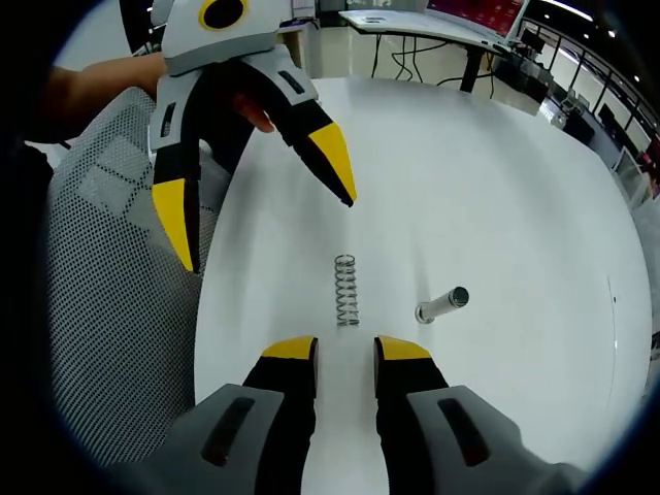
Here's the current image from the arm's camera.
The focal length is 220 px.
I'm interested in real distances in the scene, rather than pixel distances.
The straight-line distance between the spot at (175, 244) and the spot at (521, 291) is 263 millimeters.
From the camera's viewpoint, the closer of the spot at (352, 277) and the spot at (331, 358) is the spot at (331, 358).
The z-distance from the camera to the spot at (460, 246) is 174 millimeters.
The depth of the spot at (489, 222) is 185 millimeters.
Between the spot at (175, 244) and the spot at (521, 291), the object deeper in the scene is the spot at (521, 291).
